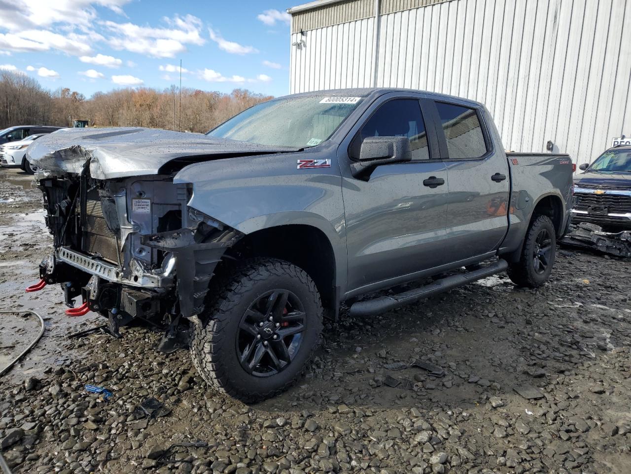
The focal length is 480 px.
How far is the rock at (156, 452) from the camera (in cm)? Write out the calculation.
Endpoints: (148, 458), (162, 446)
Physical size: about 9.1 cm
Apparent size = sqrt((162 - 148)^2 + (458 - 446)^2) = 18 px
Distance from the camera = focal length * physical size / apparent size = 480 * 9.1 / 18 = 242.7 cm
